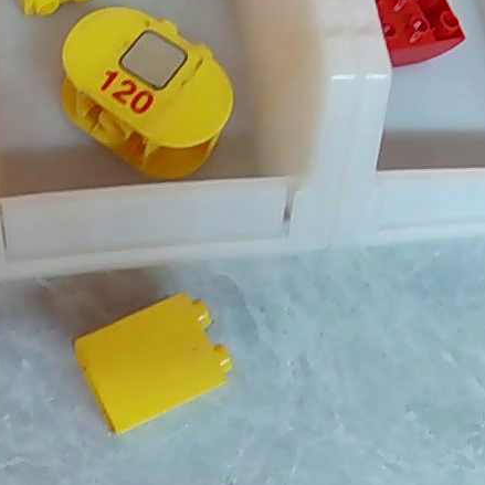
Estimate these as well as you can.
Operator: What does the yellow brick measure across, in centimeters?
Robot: about 4.1 centimetres
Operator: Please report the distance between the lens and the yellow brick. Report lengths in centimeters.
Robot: about 22.8 centimetres
